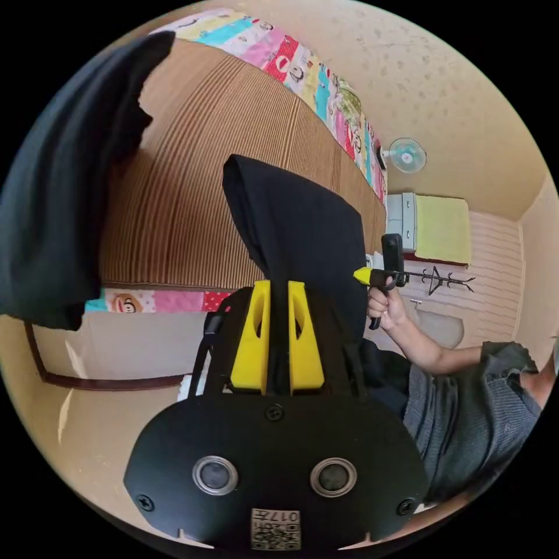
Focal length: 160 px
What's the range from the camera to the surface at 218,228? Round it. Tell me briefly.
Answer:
From the viewpoint of this photo, the surface at 218,228 is 33cm away.
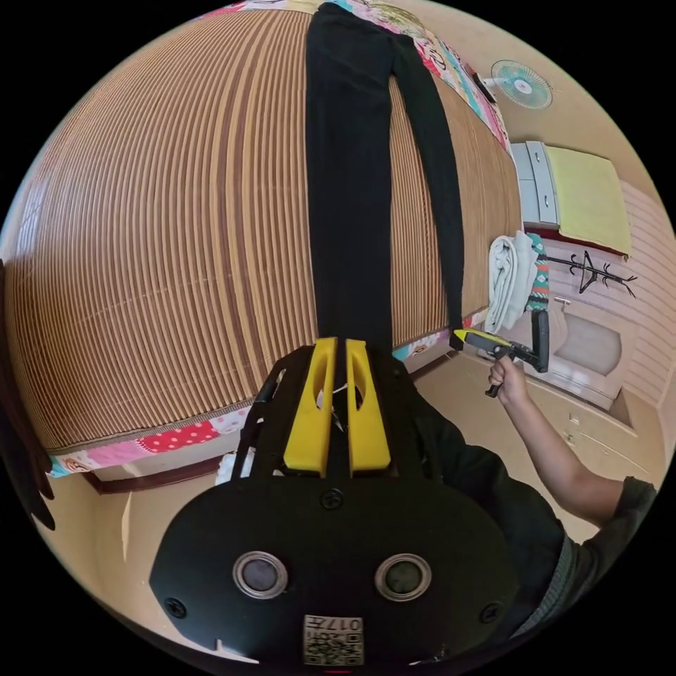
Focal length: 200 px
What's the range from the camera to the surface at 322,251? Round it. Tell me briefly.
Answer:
From the viewpoint of this photo, the surface at 322,251 is 30cm away.
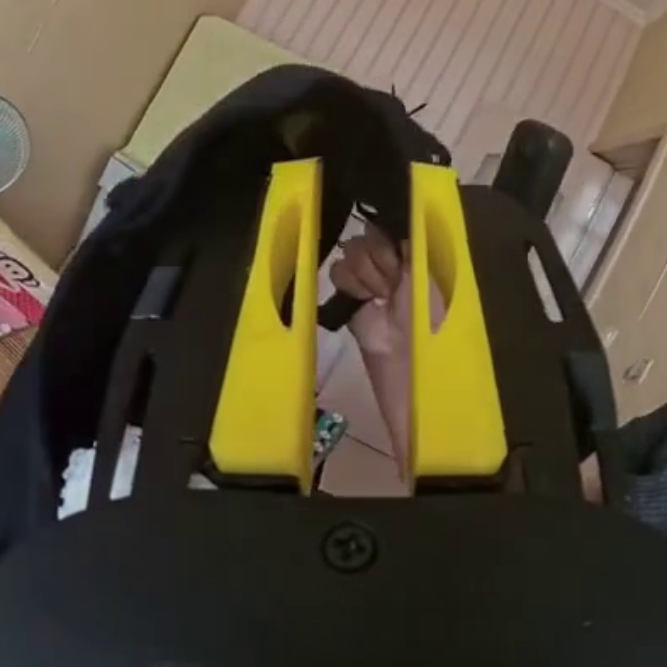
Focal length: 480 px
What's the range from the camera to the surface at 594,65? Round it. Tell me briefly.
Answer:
From the viewpoint of this photo, the surface at 594,65 is 238cm away.
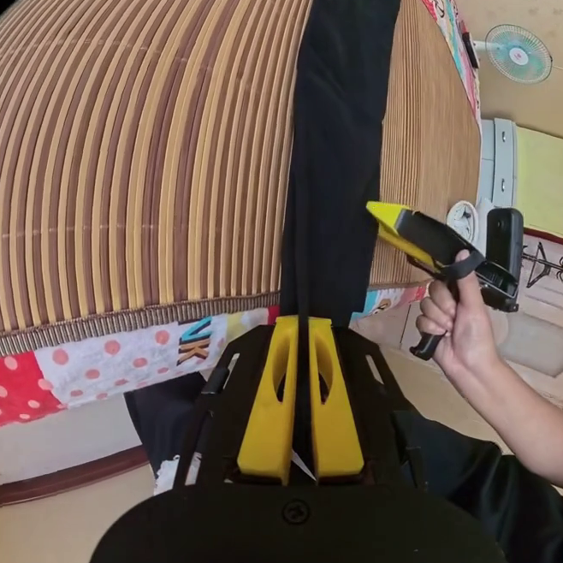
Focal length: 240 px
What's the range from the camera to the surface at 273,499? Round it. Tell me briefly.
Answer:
From the viewpoint of this photo, the surface at 273,499 is 4cm away.
